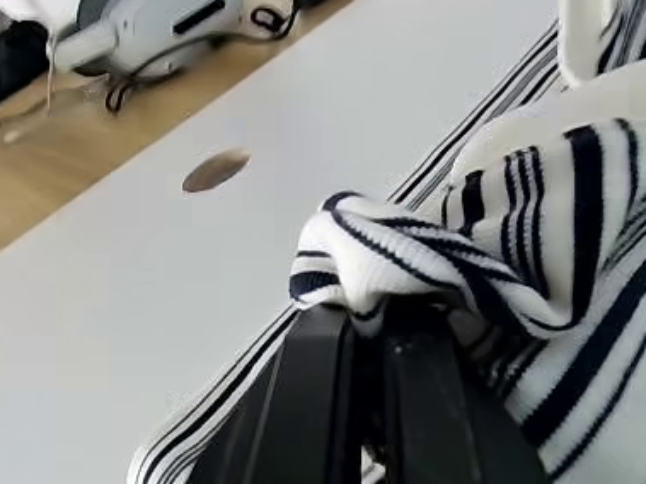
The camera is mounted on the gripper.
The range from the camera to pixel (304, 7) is 65.7 centimeters.
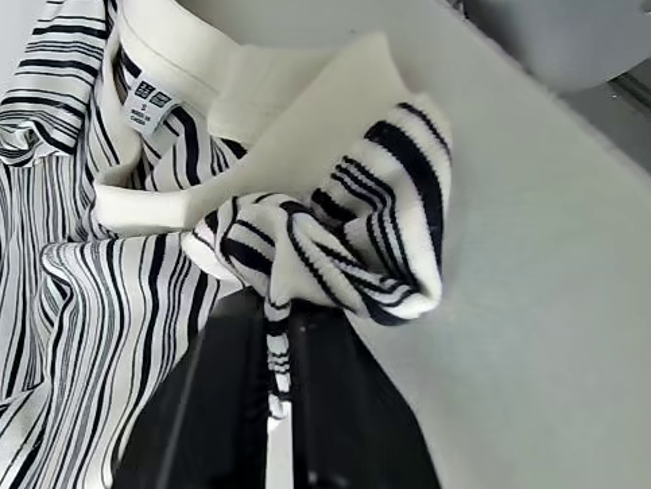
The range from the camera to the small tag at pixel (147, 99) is 15.8 centimeters.
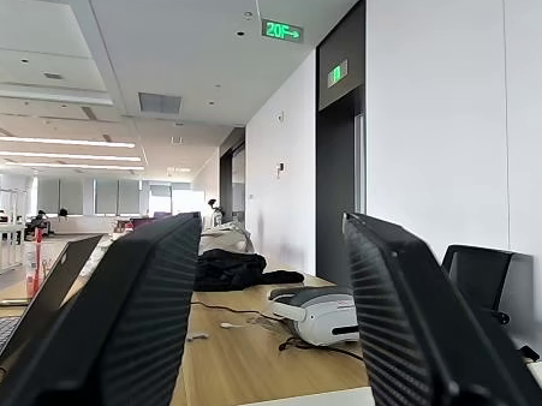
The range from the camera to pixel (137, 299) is 6.5 centimeters.
